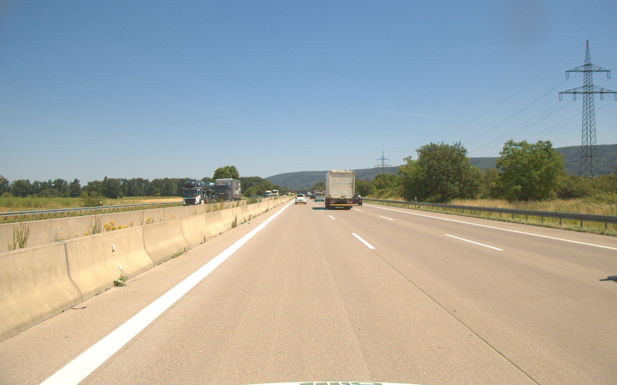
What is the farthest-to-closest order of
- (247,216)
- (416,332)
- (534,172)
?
(534,172) → (247,216) → (416,332)

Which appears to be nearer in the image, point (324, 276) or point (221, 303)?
point (221, 303)

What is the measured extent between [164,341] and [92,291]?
2772mm

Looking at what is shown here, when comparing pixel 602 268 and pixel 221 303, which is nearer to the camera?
pixel 221 303

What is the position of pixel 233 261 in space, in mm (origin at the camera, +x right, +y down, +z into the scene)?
(-1707, 1500, 11839)

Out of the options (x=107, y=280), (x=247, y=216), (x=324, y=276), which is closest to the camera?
(x=107, y=280)

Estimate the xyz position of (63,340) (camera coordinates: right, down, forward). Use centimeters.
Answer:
(-252, 146, 538)

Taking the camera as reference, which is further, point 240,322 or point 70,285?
point 70,285

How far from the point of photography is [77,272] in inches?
297

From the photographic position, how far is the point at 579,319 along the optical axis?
257 inches

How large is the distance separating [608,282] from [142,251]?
886 centimetres

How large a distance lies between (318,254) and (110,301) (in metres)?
6.61

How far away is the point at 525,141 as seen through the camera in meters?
63.3

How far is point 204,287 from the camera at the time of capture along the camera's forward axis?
28.3 feet

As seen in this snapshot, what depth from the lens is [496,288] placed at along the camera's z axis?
8671 mm

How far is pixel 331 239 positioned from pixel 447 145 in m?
64.2

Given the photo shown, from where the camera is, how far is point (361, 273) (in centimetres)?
1028

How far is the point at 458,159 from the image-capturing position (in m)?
78.3

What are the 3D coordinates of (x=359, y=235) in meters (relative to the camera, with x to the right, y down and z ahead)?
(1.94, 1.56, 19.82)

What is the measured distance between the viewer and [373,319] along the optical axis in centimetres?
631

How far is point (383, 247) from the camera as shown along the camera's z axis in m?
15.4

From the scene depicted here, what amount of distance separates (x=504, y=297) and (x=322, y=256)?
5.60m

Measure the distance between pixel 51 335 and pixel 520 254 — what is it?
1169cm
